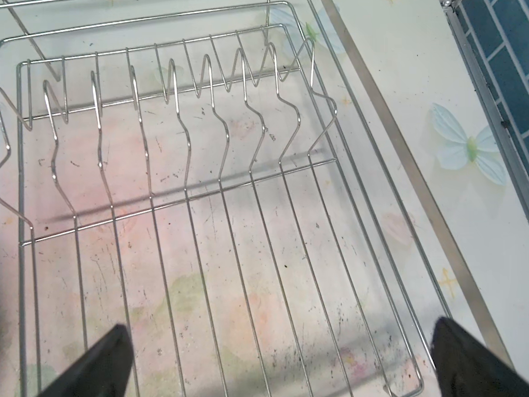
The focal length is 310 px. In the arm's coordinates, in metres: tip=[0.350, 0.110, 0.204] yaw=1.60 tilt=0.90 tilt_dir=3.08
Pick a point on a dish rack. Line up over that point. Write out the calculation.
Dish rack: pixel (197, 207)
Spot straight below the gripper: (252, 320)
Offset right in the image ≈ -0.055 m
Offset up in the image ≈ 0.093 m
Image right, in the arm's axes = (cos(yaw), sin(yaw)) = (cos(1.60), sin(1.60)) = (-0.029, 1.000)
Image up, in the arm's axes = (-sin(yaw), cos(yaw)) = (-1.000, -0.029)
Move = offset right × image right + offset up × image up = -0.055 × (-0.029, 1.000) + 0.093 × (-1.000, -0.029) = (-0.091, -0.058) m
Goal = tip + move = (0.350, 0.110) + (-0.091, -0.058) = (0.259, 0.052) m
Length of the move = √((-0.091)² + (-0.058)²) = 0.108 m
Lined up to begin with (within 0.02 m)? 0.108 ≥ 0.02, so no
